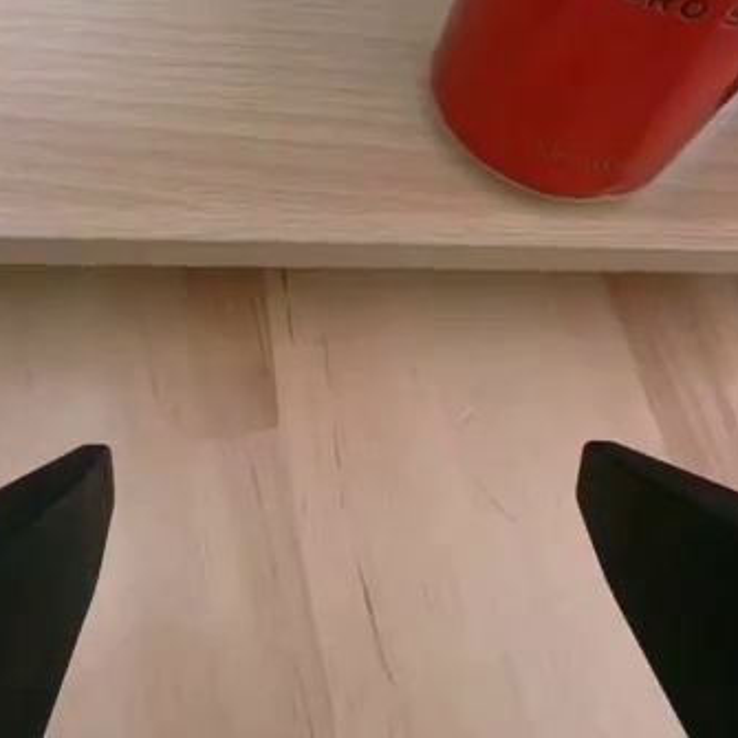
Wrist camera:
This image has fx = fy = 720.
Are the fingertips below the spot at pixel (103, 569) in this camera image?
No.

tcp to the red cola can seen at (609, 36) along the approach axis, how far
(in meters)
0.048 m along the approach axis.

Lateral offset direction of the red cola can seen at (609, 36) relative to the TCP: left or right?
From what I can see, right.

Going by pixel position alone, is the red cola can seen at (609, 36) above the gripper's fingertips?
Yes.

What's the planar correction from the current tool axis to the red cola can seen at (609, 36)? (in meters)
Move 0.049 m right and 0.063 m up.

